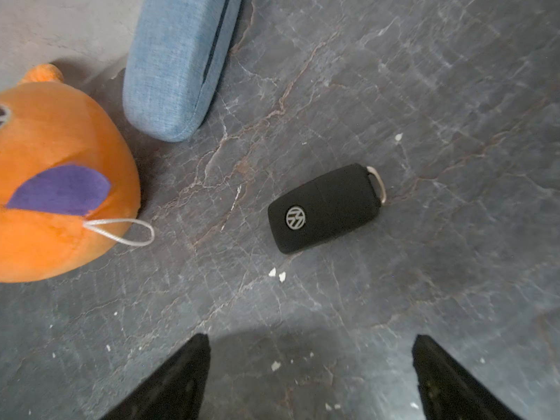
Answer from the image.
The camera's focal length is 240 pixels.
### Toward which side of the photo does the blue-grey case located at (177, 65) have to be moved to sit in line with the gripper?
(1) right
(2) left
1

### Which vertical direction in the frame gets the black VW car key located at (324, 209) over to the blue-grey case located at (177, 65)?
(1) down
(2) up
2

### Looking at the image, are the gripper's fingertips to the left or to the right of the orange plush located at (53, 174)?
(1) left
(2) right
2

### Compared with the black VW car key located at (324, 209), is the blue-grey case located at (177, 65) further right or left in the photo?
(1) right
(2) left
2

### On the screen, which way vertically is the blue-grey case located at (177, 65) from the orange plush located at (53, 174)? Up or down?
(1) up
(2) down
1

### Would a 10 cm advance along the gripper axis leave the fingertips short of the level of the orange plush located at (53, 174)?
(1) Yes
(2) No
2

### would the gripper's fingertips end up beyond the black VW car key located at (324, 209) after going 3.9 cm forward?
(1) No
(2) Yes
1

